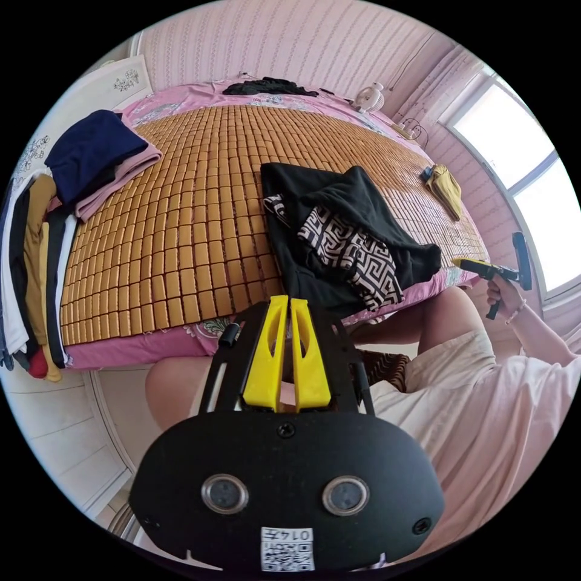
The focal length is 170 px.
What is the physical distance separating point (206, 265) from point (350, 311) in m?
0.329

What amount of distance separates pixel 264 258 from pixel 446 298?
727mm

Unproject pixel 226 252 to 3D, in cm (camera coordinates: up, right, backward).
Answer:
(9.0, -13.9, -33.6)

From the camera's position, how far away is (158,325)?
0.267 m

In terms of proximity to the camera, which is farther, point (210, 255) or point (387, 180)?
point (387, 180)

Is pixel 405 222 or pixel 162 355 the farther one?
pixel 405 222

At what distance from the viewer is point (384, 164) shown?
25.92 inches

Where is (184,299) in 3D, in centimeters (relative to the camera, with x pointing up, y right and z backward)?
(-0.8, -20.9, -29.1)

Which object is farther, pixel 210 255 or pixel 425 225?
pixel 425 225

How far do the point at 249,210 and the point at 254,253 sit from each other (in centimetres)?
11.8

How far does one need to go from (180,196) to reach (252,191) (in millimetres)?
190

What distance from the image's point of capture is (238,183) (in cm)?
38.7

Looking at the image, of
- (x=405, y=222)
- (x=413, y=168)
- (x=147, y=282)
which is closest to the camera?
(x=147, y=282)

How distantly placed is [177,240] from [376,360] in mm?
640

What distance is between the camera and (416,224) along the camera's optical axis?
22.21 inches

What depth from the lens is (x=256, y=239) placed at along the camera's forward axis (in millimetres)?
358

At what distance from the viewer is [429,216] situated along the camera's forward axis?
0.625 m

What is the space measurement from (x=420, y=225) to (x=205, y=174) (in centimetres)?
81.4

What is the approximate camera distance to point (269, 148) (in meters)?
0.462

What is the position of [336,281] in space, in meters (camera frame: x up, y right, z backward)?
(0.033, 0.096, -0.371)

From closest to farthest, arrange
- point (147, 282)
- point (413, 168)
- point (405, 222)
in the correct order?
1. point (147, 282)
2. point (405, 222)
3. point (413, 168)

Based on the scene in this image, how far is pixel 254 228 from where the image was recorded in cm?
36.4

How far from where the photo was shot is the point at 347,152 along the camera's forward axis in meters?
0.589
